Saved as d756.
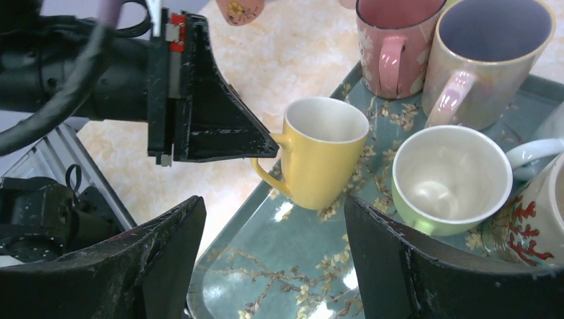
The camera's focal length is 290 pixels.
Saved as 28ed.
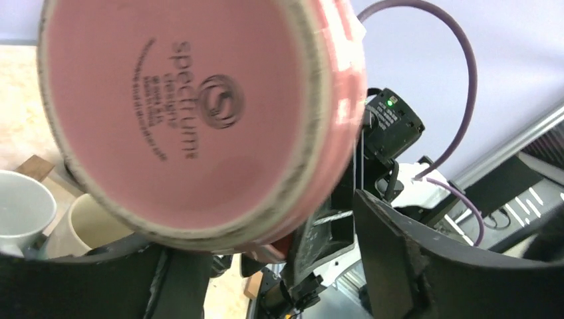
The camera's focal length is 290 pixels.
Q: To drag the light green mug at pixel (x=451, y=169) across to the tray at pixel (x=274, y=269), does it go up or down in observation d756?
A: down
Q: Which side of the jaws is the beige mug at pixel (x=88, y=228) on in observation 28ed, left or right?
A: left
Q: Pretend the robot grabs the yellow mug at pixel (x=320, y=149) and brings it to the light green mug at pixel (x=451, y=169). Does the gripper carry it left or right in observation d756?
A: right
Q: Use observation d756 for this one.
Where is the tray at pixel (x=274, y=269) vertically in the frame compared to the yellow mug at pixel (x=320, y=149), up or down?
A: down
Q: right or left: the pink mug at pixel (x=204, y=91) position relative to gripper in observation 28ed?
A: left
